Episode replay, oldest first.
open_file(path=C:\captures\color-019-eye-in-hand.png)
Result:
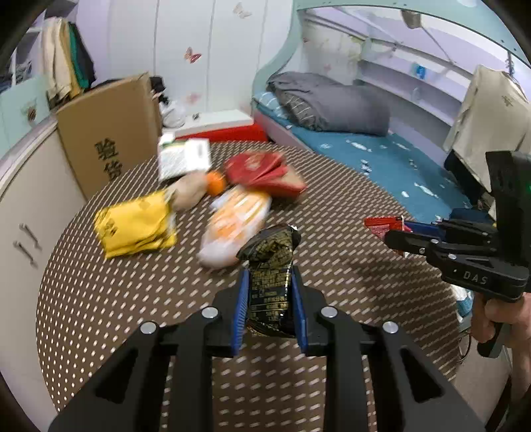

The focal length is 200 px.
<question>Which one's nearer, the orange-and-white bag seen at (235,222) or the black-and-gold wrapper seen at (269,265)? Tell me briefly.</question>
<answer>The black-and-gold wrapper, by the look of it.</answer>
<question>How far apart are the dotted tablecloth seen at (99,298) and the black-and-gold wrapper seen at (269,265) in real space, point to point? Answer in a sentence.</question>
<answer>The distance is about 18.5 cm.</answer>
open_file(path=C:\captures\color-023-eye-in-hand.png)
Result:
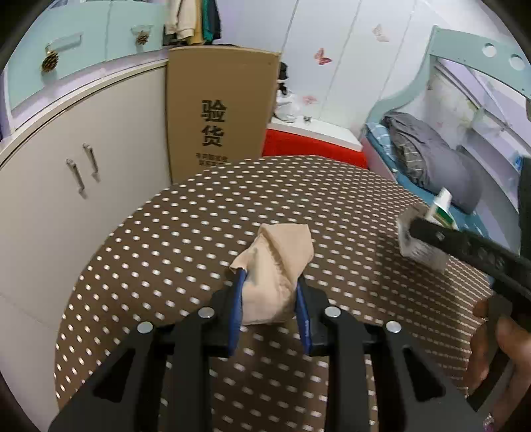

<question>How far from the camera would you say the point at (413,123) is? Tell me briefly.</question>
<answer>Around 108.6 cm.</answer>
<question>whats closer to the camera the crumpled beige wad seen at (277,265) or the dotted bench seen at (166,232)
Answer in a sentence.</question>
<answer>The closer one is the crumpled beige wad.</answer>
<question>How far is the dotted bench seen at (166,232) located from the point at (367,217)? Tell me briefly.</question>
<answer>Around 21.0 cm, point to point.</answer>
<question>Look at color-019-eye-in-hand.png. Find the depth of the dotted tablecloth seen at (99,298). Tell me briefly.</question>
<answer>14.6 cm from the camera.</answer>
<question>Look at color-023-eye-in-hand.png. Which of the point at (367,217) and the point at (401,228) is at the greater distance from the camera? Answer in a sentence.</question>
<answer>The point at (367,217) is the more distant one.</answer>
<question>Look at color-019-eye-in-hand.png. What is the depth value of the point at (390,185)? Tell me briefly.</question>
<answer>Maybe 86.5 cm.</answer>
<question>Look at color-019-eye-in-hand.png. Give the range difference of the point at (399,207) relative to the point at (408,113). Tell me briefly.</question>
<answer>Something like -104.6 cm.</answer>
